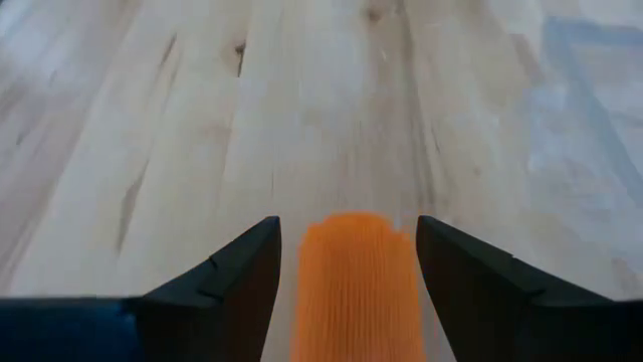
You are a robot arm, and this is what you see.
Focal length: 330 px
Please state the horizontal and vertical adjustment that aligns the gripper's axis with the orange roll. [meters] 0.004 m right, 0.039 m down
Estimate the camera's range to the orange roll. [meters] roughly 0.125 m
